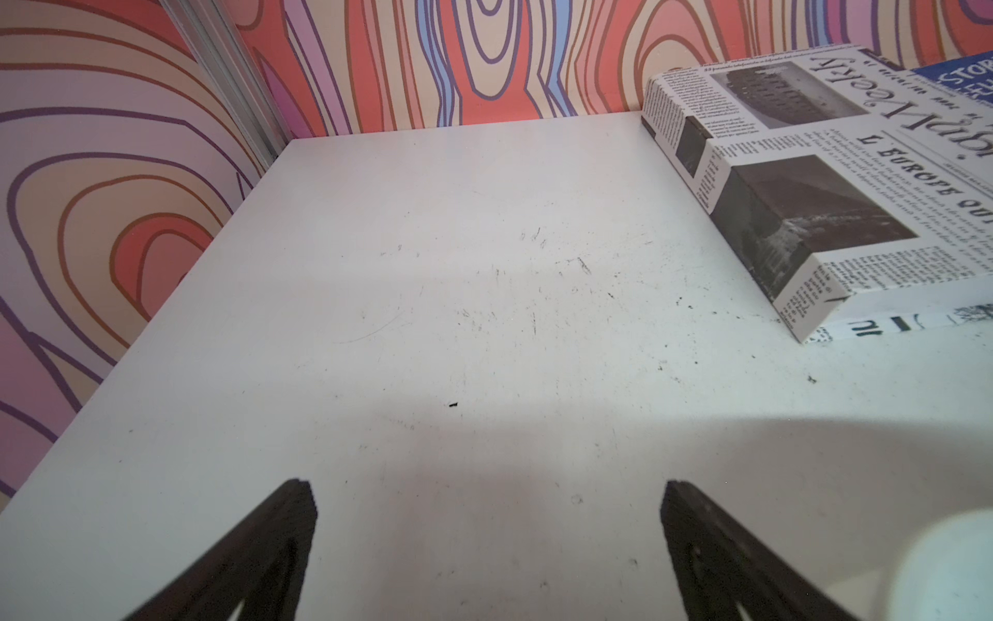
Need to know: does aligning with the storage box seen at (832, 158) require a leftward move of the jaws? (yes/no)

No

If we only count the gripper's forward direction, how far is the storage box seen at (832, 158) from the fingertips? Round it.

7 inches

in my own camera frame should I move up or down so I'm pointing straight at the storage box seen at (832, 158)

Up

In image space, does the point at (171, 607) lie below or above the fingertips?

Below

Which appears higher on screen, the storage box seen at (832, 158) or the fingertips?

The storage box seen at (832, 158)

